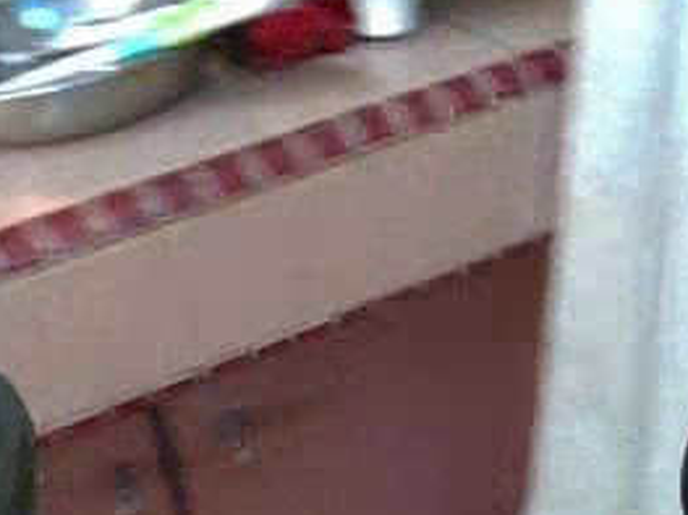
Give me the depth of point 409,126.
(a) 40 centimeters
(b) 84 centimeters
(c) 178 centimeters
a
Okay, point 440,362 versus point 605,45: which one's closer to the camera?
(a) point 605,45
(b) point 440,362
a
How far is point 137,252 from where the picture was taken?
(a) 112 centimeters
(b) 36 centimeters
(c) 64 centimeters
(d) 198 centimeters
b
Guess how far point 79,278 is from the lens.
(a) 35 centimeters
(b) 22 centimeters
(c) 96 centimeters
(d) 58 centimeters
a
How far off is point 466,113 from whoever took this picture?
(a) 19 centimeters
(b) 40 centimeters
b
